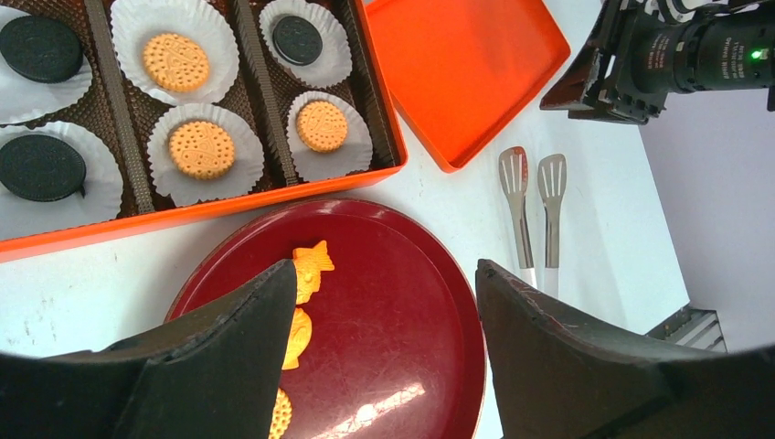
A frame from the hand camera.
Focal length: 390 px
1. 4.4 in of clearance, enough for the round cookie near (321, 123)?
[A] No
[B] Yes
B
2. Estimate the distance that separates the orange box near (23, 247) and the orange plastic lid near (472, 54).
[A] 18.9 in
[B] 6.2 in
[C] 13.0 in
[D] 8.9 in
A
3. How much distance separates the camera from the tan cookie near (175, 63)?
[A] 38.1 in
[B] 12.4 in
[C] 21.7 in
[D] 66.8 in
B
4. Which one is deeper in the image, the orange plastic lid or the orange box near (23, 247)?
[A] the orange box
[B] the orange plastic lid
B
